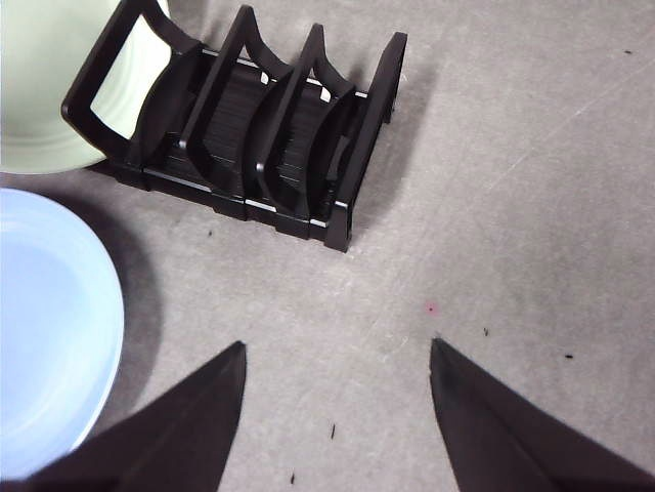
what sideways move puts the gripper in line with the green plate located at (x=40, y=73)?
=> 20.6 cm left.
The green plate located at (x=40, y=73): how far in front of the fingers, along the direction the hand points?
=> 24.0 cm.
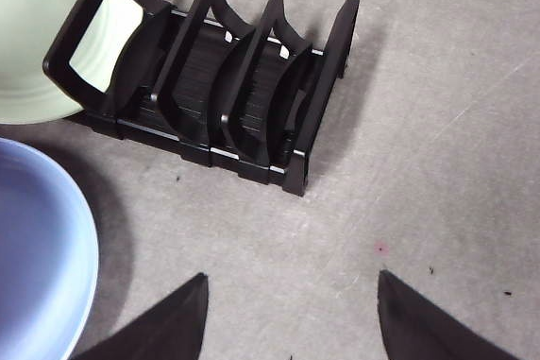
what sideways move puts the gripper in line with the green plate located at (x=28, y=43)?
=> 19.9 cm left.
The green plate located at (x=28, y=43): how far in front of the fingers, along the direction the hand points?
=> 23.7 cm.
